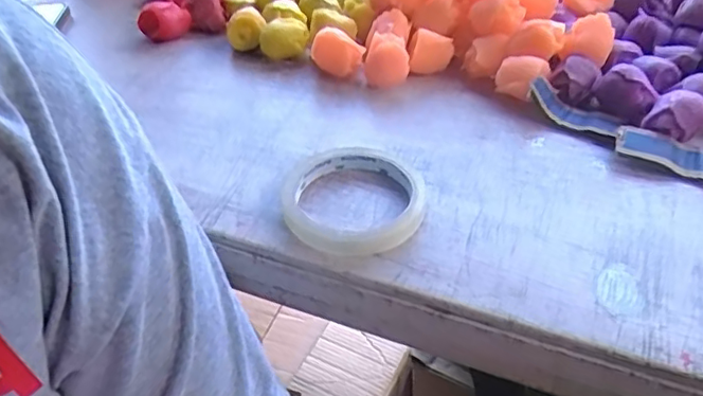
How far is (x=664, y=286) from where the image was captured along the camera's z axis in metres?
0.350

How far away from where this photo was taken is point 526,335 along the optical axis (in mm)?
332

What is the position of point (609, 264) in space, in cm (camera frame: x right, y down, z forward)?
(15.1, 3.9, 36.1)

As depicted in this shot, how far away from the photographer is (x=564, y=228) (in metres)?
0.383

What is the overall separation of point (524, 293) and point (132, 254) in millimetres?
215

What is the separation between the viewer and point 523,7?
50.9 centimetres

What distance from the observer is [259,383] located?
32.4 cm

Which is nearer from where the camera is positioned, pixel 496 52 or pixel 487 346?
pixel 487 346

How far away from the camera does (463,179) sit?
0.417 m

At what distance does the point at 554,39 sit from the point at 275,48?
23.4 centimetres

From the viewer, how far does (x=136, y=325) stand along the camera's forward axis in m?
0.240

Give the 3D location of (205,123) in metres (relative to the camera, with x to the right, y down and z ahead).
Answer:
(-0.112, -0.057, 0.473)

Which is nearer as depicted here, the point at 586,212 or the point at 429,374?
the point at 586,212

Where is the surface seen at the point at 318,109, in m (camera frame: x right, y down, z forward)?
(-0.027, -0.070, 0.490)

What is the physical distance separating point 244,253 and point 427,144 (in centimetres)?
15.5

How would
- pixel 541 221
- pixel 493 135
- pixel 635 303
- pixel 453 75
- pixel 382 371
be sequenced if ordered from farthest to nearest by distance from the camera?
pixel 382 371
pixel 453 75
pixel 493 135
pixel 541 221
pixel 635 303

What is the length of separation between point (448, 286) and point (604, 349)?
0.087 m

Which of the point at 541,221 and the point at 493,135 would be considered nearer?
the point at 541,221

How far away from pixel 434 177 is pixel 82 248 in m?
0.256

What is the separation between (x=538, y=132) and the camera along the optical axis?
462 mm

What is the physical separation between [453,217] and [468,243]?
0.023m

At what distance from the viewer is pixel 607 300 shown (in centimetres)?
34.0

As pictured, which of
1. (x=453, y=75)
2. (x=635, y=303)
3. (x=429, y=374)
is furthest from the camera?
(x=429, y=374)
